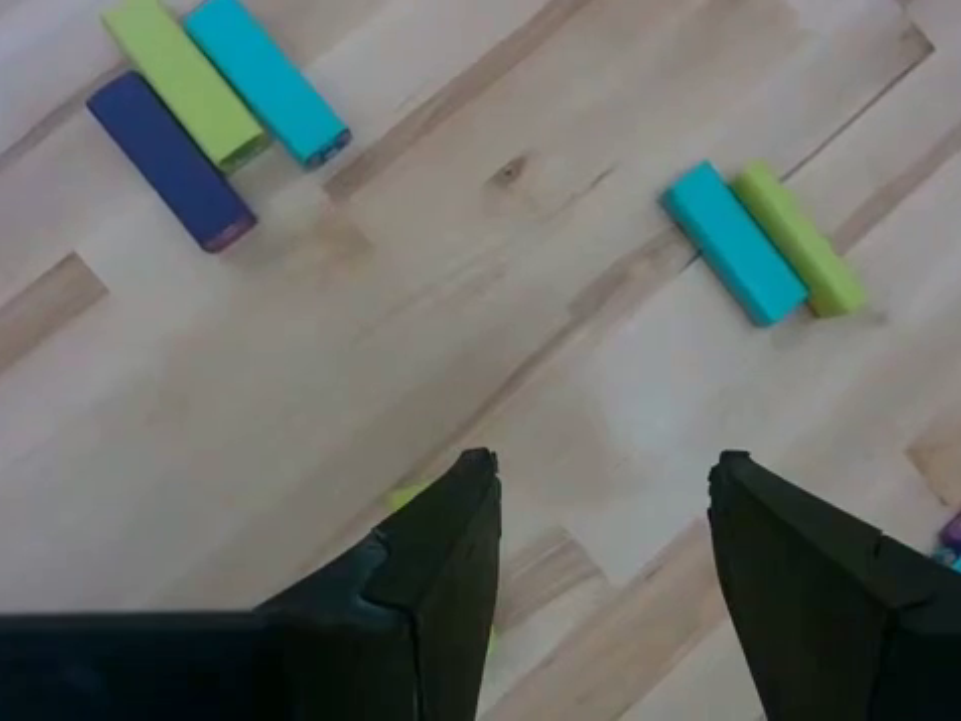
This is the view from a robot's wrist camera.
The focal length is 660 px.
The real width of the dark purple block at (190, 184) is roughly 0.9 inches.
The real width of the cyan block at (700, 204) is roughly 1.1 inches.
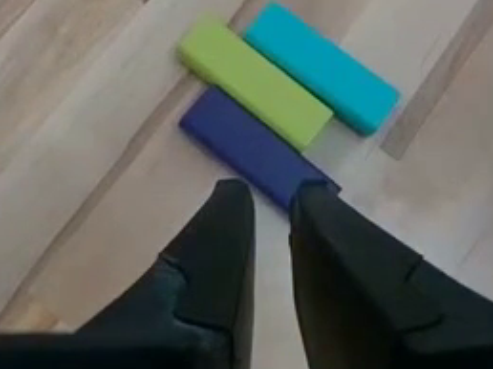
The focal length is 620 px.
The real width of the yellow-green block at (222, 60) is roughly 0.9 inches.
